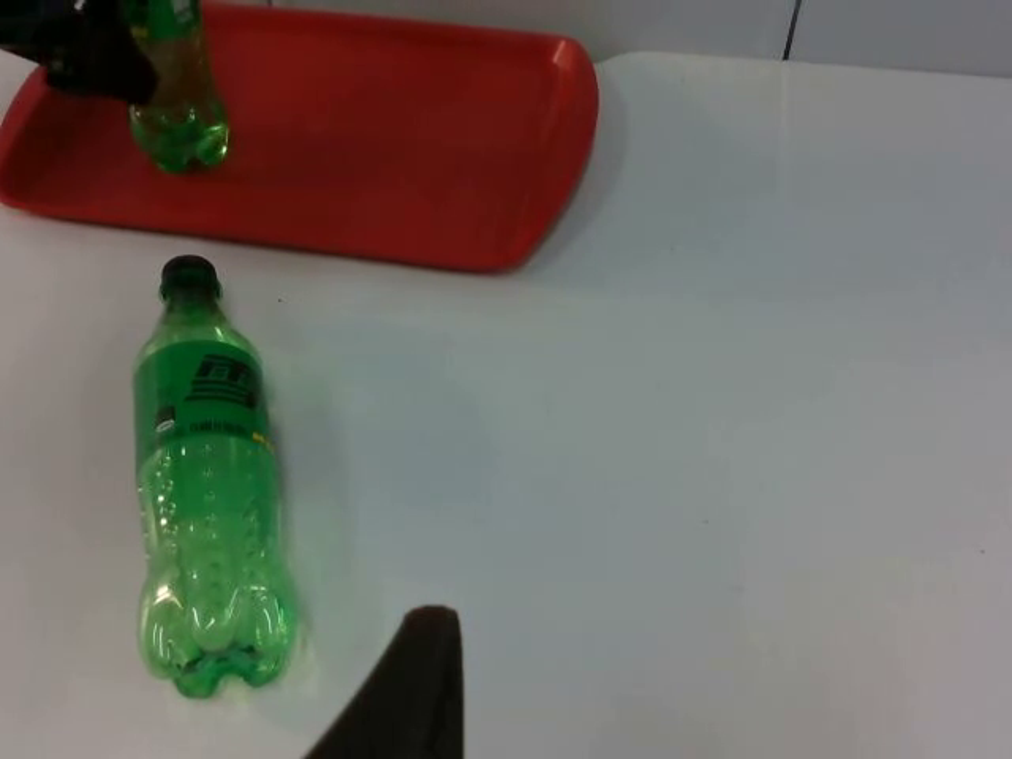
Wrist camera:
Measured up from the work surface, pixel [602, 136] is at 0.000 m.
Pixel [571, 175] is 0.018 m above the work surface.
